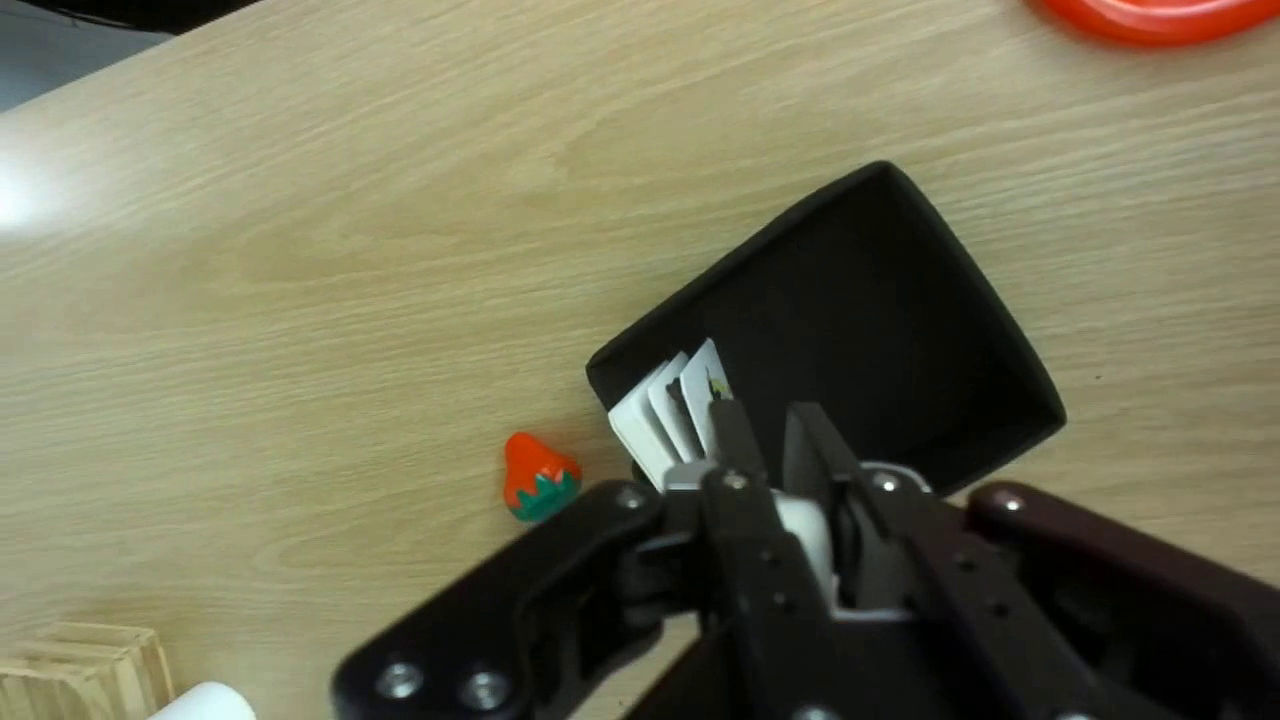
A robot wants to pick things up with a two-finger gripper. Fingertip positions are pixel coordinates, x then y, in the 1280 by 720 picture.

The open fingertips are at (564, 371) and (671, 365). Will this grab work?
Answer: Yes

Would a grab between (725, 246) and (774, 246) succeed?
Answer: No

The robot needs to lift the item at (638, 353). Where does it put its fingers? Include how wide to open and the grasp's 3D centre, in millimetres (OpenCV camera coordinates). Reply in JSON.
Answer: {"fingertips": [[725, 191], [805, 277]], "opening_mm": 55, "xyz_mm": [59, -61, 344]}

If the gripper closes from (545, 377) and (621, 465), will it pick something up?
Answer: No

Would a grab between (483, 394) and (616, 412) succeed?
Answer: No

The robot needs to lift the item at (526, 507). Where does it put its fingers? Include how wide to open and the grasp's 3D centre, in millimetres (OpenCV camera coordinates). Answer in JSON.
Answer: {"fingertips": [[503, 419], [580, 501]], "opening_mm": 65, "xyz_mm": [-57, 56, 425]}

